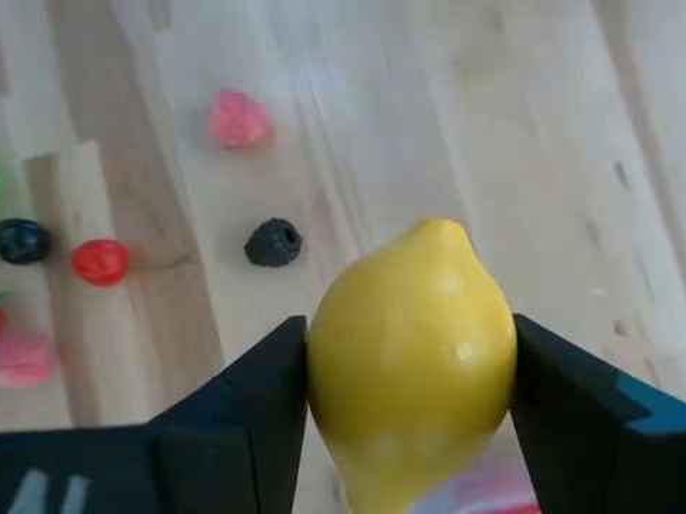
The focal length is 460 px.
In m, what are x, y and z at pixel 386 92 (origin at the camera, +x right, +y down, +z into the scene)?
(0.022, -0.083, 0.232)

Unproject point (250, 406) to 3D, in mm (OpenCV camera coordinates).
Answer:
(-13, 21, 67)

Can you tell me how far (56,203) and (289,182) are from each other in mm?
128

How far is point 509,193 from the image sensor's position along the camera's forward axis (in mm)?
220

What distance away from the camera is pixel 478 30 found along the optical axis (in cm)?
22.8

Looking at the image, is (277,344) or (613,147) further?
(613,147)

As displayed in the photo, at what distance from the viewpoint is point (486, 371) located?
82 mm

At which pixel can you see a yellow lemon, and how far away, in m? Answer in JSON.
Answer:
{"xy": [410, 356], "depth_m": 0.081}

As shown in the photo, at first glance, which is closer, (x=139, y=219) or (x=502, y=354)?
(x=502, y=354)

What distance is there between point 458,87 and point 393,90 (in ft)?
0.10

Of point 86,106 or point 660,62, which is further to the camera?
point 86,106

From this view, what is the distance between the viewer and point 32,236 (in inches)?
9.35

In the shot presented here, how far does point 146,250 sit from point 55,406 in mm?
93

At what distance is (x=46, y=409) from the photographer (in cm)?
24.6

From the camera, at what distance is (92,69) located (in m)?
0.26

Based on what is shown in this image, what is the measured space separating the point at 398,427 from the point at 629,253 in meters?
0.18

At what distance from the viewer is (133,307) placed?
0.24m

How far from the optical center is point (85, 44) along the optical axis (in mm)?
260
